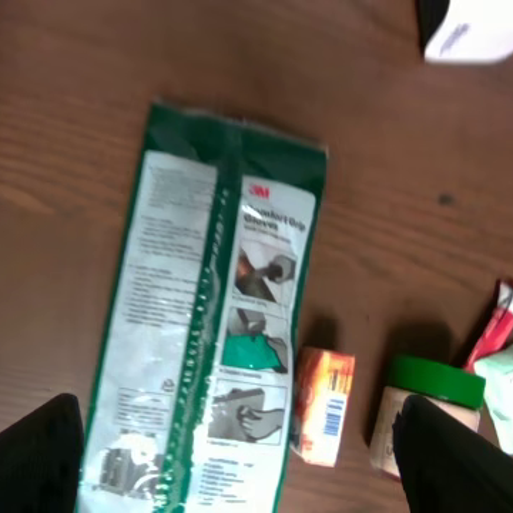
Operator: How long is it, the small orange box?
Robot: 7.6 centimetres
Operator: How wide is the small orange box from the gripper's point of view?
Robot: 3.2 centimetres
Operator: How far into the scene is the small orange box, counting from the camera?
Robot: 31.4 centimetres
